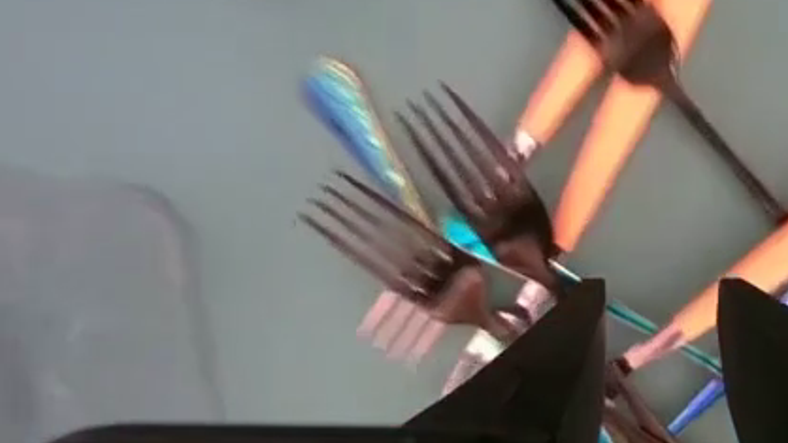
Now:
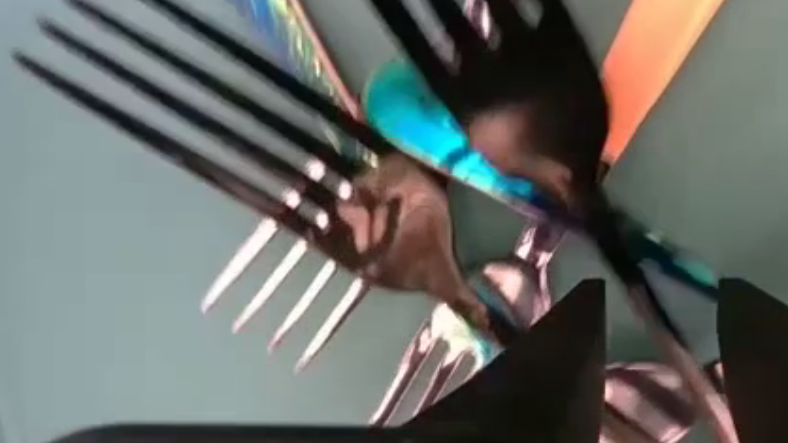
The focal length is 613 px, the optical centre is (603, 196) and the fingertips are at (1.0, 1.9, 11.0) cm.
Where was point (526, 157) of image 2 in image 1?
[517, 254]
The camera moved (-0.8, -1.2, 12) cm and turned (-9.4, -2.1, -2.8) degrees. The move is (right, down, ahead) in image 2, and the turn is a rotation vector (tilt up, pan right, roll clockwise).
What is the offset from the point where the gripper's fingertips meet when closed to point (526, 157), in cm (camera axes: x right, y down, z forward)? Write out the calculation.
Match in image 1: (517, 254)
Lens distortion: small, but the shift is too small to rely on once the turn is undone
Depth ~ 11.0 cm
Right of the camera = (x - centre x) * depth / focal length = (526 - 603) * 11.0 / 613 = -1.4 cm
Down from the camera = (y - centre y) * depth / focal length = (157 - 196) * 11.0 / 613 = -0.7 cm
From the fingertips = (right, down, depth) - fingertips = (-1.4, -0.7, 11.0) - (1.0, 1.9, 11.0) = (-2.4, -2.6, 0.0) cm
Between the fingers? no
